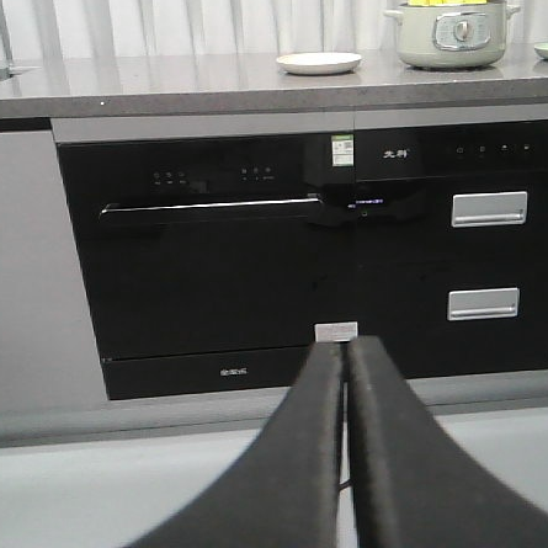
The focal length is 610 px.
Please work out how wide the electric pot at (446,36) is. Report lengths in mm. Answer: ~126 mm
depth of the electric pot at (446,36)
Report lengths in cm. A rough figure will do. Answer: ~128 cm
